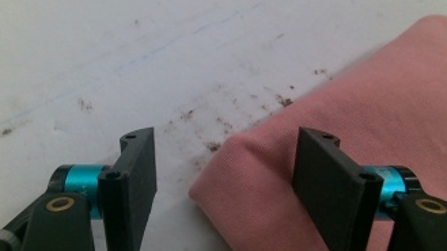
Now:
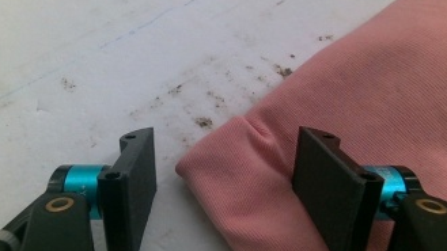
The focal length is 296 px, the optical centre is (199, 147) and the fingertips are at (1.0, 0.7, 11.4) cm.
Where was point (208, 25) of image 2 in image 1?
[216, 53]
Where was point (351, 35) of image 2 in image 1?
[344, 73]
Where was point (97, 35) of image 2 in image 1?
[111, 58]
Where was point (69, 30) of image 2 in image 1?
[84, 51]
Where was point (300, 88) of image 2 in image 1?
[302, 115]
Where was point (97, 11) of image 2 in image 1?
[110, 34]
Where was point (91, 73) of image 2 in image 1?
[107, 95]
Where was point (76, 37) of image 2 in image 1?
[91, 58]
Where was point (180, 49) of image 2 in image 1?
[190, 75]
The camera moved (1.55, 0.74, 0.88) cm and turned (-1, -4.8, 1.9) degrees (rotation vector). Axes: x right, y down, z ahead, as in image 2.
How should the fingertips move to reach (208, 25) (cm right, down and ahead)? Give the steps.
In image 1: (216, 53)
Lens distortion: small
With the camera's turn undone = (216, 53) rotated by (1, 4.8, -1.9) degrees = (238, 46)
Parallax in x = 238 − 208 = 30 px
Pixels from centre = 238 − 199 = 39 px
Depth = (focal length × move right − pixels from centre × move ahead) ÷ parallax = (296 × 1.55 − 39 × 0.88) ÷ 30 = (458.8 − 34.32) ÷ 30 = 424.48 ÷ 30 = 14.1 cm
Right of the camera = (x − centre x) × depth ÷ focal length = (208 − 199) × 14.1 ÷ 296 = 0.4 cm
Down from the camera = (y − centre y) × depth ÷ focal length = (25 − 147) × 14.1 ÷ 296 = -5.8 cm
From the fingertips = (right, down, depth) − fingertips = (0.4, -5.8, 14.1) − (1.0, 0.7, 11.4) = (-0.6, -6.5, 2.7) cm
Between the fingers? no
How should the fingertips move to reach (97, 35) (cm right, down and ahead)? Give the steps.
In image 1: (111, 58)
Lens distortion: small
With the camera's turn undone = (111, 58) rotated by (1, 4.8, -1.9) degrees = (134, 57)
Parallax in x = 134 − 97 = 37 px
Pixels from centre = 134 − 199 = -65 px
Depth = (focal length × move right − pixels from centre × move ahead) ÷ parallax = (296 × 1.55 − (-65) × 0.88) ÷ 37 = (458.8 − (-57.2)) ÷ 37 = 516 ÷ 37 = 13.9 cm
Right of the camera = (x − centre x) × depth ÷ focal length = (97 − 199) × 13.9 ÷ 296 = -4.8 cm
Down from the camera = (y − centre y) × depth ÷ focal length = (35 − 147) × 13.9 ÷ 296 = -5.3 cm
From the fingertips = (right, down, depth) − fingertips = (-4.8, -5.3, 13.9) − (1.0, 0.7, 11.4) = (-5.8, -6.0, 2.5) cm
Between the fingers? no
